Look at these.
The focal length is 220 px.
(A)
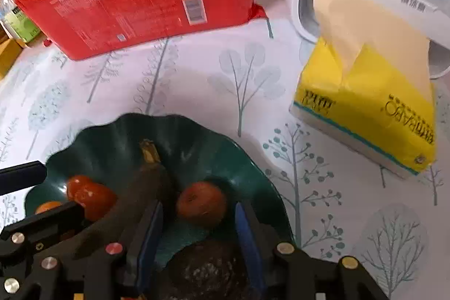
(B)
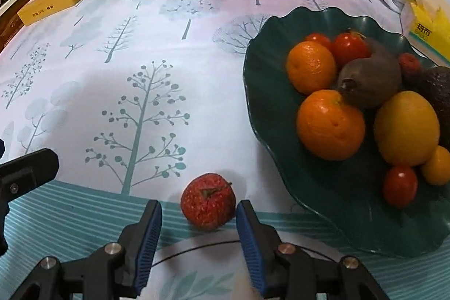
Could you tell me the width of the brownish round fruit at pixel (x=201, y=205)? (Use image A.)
33 mm
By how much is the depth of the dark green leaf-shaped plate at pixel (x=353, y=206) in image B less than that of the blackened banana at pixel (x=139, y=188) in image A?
40 mm
